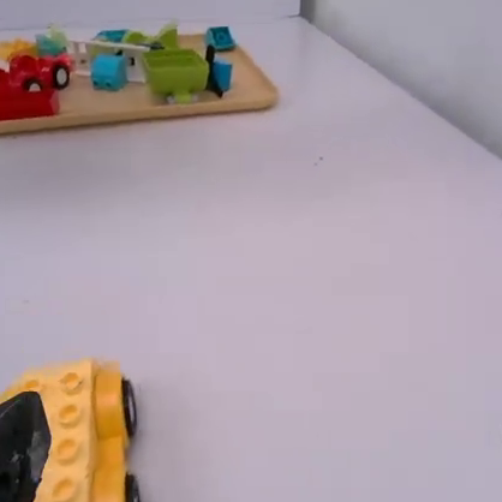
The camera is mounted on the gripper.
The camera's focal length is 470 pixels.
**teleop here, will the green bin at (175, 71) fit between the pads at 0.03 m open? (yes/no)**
no

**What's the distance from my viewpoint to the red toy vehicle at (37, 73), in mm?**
518 mm

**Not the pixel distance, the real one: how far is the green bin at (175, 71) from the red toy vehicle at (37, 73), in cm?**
16.0 cm

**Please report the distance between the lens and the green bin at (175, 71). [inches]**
19.5 in

